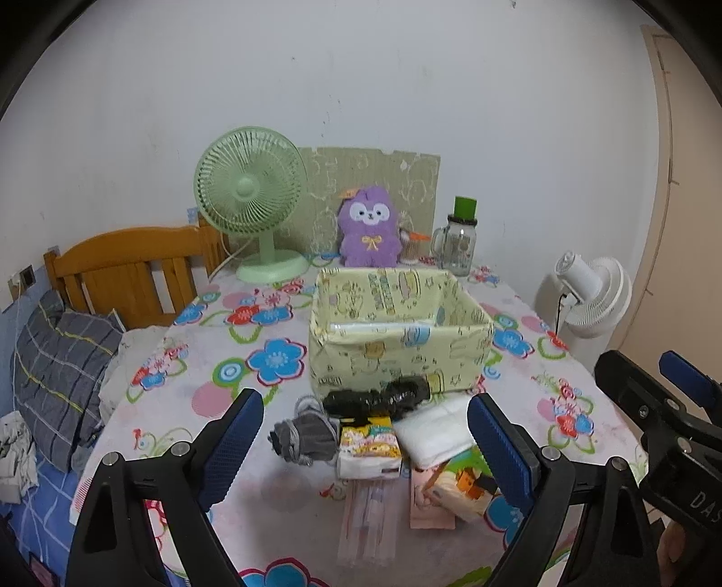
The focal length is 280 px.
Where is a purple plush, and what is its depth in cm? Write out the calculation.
Position in the image: (370, 228)
Opposite edges: (340, 229), (397, 225)
Apparent size = √((397 − 340)² + (229 − 225)²) = 57 px
Real size ≈ 13.5 cm
Depth = focal length × real size / apparent size = 280 × 13.5 / 57 = 66.3 cm
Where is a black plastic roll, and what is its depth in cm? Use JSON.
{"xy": [379, 399], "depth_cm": 26.5}
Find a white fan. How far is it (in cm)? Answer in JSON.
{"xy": [591, 298], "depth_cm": 64.6}
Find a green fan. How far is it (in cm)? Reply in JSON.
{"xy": [248, 207], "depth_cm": 44.7}
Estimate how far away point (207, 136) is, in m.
0.53
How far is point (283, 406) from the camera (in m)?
0.30
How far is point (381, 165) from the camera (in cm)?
63.5
